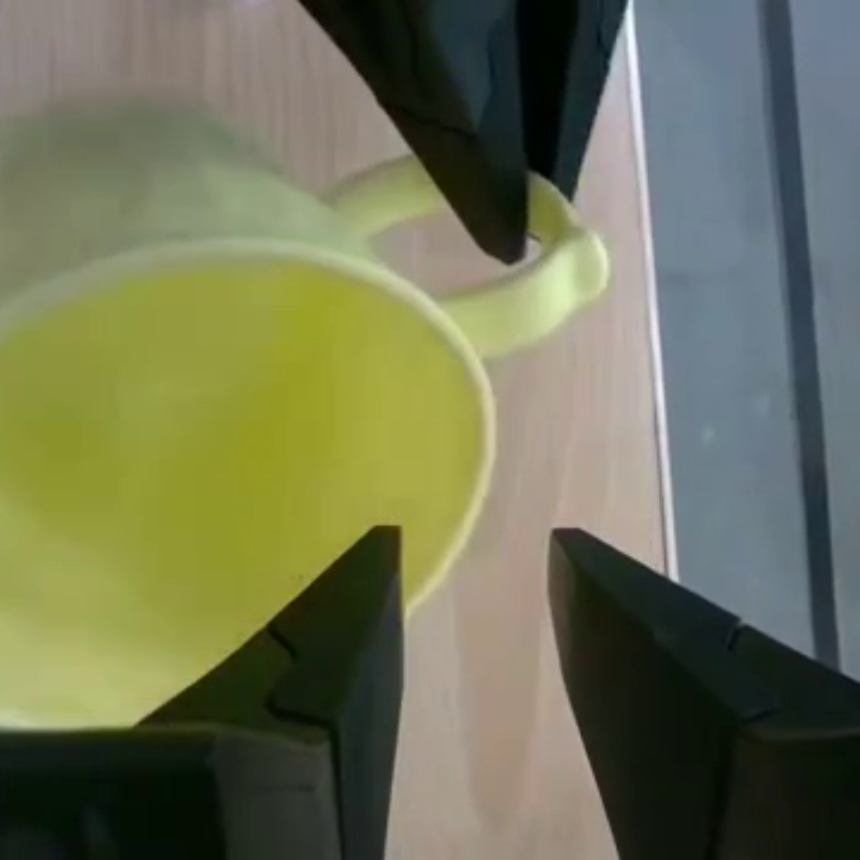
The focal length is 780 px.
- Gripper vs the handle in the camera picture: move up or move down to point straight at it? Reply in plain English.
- Move up in the image.
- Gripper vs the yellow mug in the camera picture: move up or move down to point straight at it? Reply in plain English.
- Move up in the image.
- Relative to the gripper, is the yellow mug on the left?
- yes
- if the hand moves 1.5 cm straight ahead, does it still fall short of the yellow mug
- yes
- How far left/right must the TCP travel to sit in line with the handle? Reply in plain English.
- 0.4 cm to the right, roughly.
